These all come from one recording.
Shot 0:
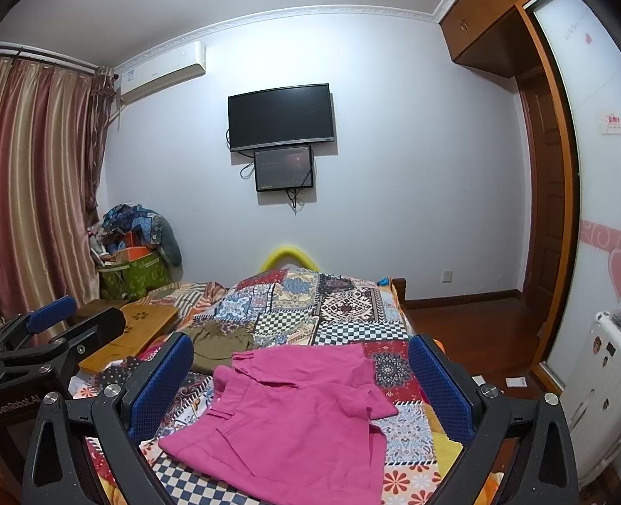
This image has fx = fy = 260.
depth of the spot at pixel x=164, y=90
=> 156.4 cm
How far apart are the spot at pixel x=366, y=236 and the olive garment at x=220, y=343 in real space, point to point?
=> 135.7 cm
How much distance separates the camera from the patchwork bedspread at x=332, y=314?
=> 77.6 cm
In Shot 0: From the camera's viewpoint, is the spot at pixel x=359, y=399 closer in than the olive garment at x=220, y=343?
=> yes
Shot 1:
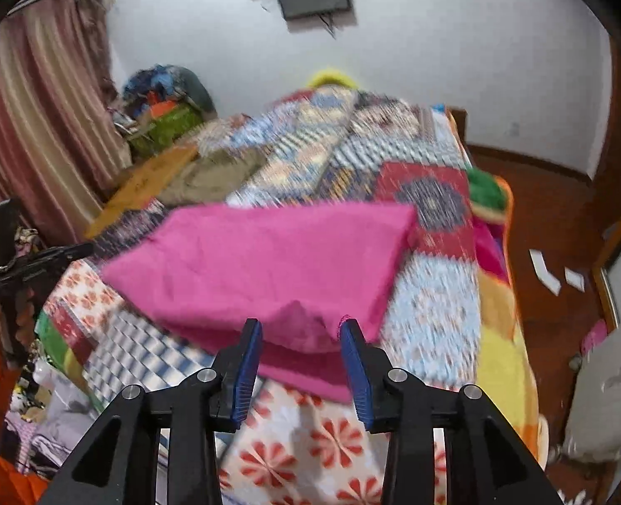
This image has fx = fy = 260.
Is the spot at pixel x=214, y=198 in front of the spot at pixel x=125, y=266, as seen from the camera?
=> no
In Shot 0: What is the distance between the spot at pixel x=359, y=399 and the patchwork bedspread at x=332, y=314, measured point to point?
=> 40.6 cm
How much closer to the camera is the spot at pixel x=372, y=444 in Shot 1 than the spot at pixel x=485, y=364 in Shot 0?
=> 96.9 cm
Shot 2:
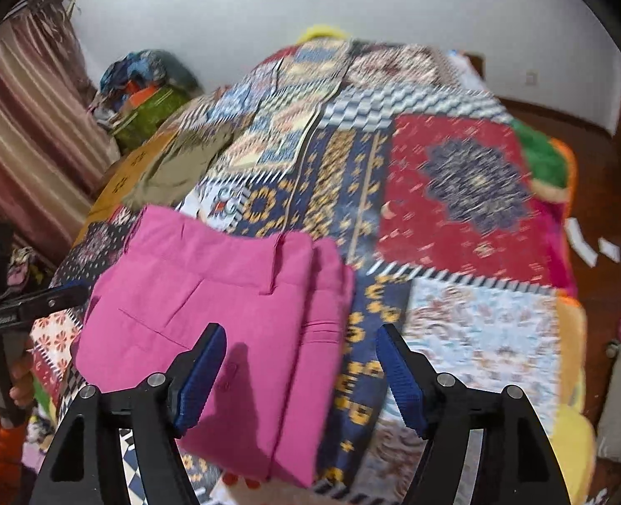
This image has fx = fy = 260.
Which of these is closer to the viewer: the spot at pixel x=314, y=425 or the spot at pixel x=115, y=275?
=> the spot at pixel x=314, y=425
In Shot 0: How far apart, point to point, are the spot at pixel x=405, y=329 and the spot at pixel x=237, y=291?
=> 65.5 cm
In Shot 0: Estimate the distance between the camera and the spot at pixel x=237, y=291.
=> 99.8 cm
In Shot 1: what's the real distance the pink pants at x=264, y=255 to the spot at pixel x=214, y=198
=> 27.9 cm
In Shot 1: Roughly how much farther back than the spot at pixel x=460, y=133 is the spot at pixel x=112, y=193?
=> 32.3 cm
